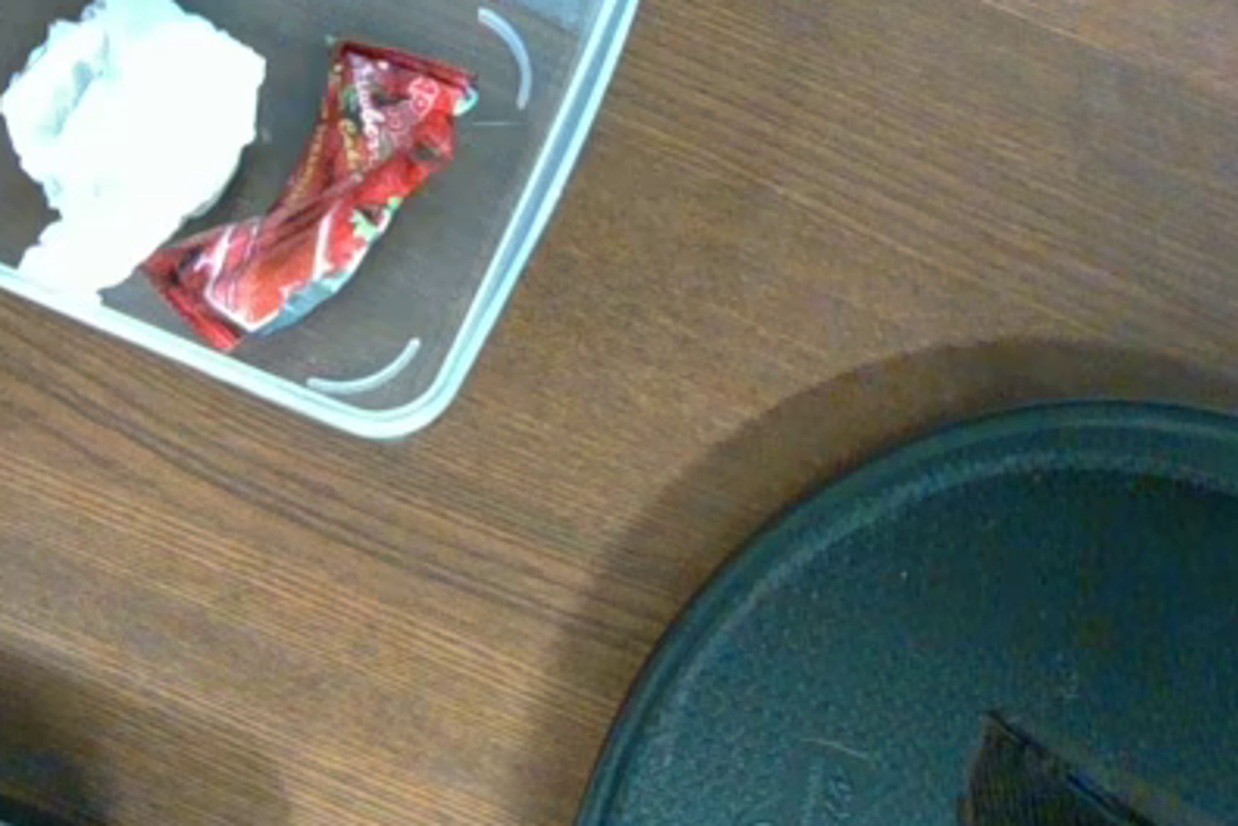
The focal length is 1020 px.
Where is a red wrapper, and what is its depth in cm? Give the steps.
Pixel: (245, 273)
Edges: (196, 328), (434, 62)
Apparent size = sqrt((434 - 196)**2 + (328 - 62)**2) = 357 px
Physical size ~ 11.1 cm
Depth = focal length * physical size / apparent size = 1020 * 11.1 / 357 = 31.7 cm
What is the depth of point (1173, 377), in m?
0.345
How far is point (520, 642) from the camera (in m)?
0.318
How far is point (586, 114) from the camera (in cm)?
34.8
